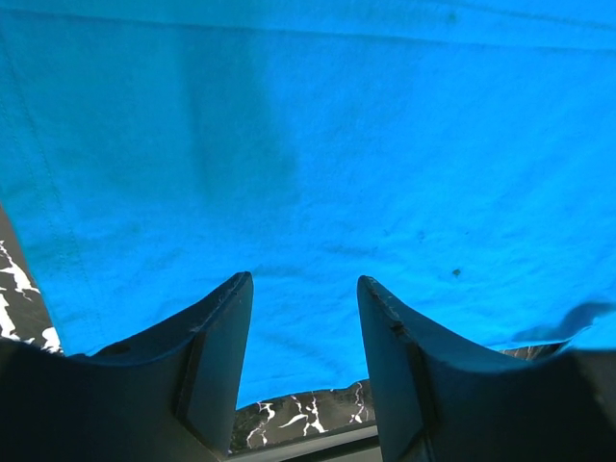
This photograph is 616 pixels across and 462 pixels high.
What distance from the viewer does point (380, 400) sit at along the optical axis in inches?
4.19

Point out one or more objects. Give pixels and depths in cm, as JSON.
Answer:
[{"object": "blue cloth", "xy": [308, 173], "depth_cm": 19.4}]

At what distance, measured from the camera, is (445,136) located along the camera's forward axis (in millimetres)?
201

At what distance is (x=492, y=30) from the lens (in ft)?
0.582

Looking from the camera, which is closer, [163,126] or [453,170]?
[163,126]

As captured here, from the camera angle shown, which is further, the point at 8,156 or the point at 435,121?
the point at 435,121

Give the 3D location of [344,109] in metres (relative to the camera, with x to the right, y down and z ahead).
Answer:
(0.017, -0.060, 0.181)

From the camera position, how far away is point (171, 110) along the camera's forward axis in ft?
0.535

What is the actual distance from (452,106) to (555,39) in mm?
60

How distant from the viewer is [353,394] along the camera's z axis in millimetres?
299

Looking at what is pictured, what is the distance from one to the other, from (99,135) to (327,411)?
0.844 ft

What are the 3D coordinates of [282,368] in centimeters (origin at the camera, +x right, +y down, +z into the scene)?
(-1.9, 9.3, 26.2)

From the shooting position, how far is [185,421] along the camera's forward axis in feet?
0.238

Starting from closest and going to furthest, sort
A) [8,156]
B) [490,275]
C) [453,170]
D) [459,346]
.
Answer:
[459,346] < [8,156] < [453,170] < [490,275]

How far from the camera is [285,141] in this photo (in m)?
0.182

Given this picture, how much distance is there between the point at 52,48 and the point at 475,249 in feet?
0.818

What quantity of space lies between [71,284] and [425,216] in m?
0.199

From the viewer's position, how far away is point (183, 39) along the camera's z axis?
15.0 cm
